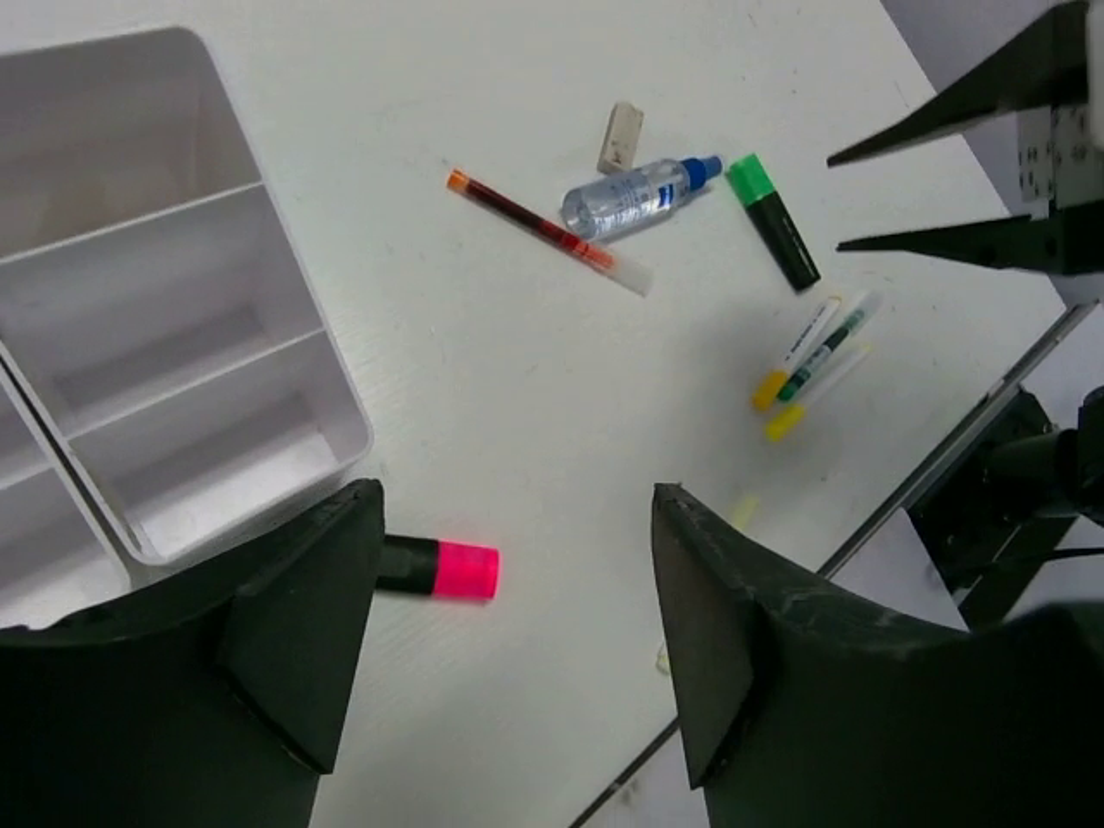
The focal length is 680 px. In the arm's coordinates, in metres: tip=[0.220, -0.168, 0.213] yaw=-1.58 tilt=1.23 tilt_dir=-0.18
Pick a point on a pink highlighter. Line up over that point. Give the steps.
Pink highlighter: pixel (416, 564)
Going straight down, the gripper lands at: (349, 568)
Gap right in the image ≈ 0.029 m
Gap up in the image ≈ 0.001 m
Image right, in the arm's axes = (cos(yaw), sin(yaw)) = (cos(-1.58), sin(-1.58)) = (-0.009, -1.000)
Image up, in the arm's axes = (-sin(yaw), cos(yaw)) = (1.000, -0.009)
Move = gap right × image right + gap up × image up = 0.029 × (-0.009, -1.000) + 0.001 × (1.000, -0.009) = (0.001, -0.029) m
New position = tip + move = (0.220, -0.168) + (0.001, -0.029) = (0.221, -0.197) m
Distance to move = √(0.001² + (-0.029)²) = 0.029 m
Lined up to begin with (within 0.02 m)? 0.029 ≥ 0.02, so no
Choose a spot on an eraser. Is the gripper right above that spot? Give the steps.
Eraser: pixel (627, 119)
Going straight down, the gripper lands at: (349, 568)
Gap right in the image ≈ 0.153 m
Gap up in the image ≈ 0.302 m
Image right, in the arm's axes = (cos(yaw), sin(yaw)) = (cos(-1.58), sin(-1.58)) = (-0.009, -1.000)
Image up, in the arm's axes = (-sin(yaw), cos(yaw)) = (1.000, -0.009)
Move = gap right × image right + gap up × image up = 0.153 × (-0.009, -1.000) + 0.302 × (1.000, -0.009) = (0.301, -0.156) m
New position = tip + move = (0.220, -0.168) + (0.301, -0.156) = (0.521, -0.324) m
Distance to move = √(0.301² + (-0.156)²) = 0.339 m
Lined up (within 0.02 m)? 0.339 ≥ 0.02, so no
